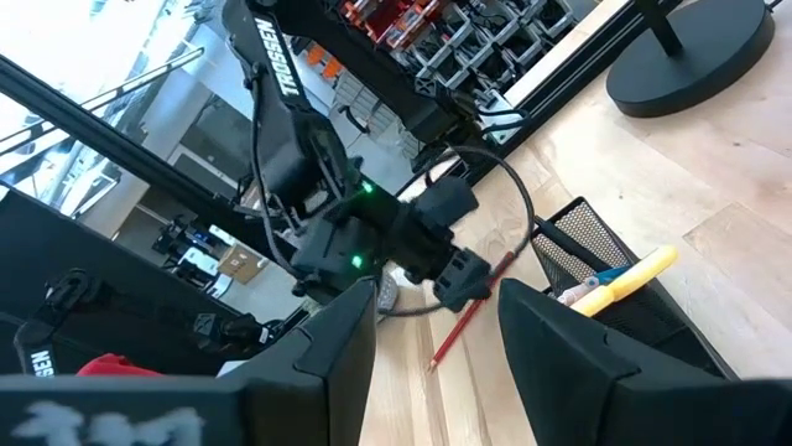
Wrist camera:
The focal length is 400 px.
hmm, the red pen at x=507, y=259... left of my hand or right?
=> right
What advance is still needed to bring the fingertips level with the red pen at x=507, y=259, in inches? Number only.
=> 13.5
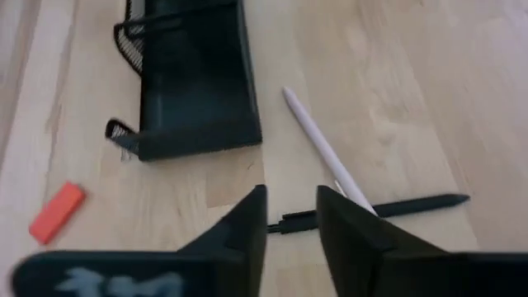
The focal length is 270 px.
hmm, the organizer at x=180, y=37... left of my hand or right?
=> left
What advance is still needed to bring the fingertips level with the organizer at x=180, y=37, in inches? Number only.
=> 6.3
